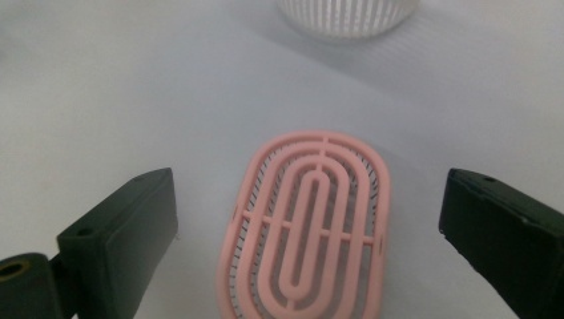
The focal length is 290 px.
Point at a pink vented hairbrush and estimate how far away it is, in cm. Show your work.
Position in the image: (299, 269)
Edges: (229, 224), (386, 224)
Size in pixels = 386 - 229 = 157 px
Physical size ≈ 7.2 cm
Depth = focal length × physical size / size in pixels = 290 × 7.2 / 157 = 13.3 cm
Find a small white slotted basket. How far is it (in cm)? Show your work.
Position in the image: (347, 19)
Edges: (290, 19), (403, 19)
Size in pixels = 403 - 290 = 113 px
Physical size ≈ 8.8 cm
Depth = focal length × physical size / size in pixels = 290 × 8.8 / 113 = 22.6 cm
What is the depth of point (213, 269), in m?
0.165
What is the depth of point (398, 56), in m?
0.213
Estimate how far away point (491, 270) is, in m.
0.074
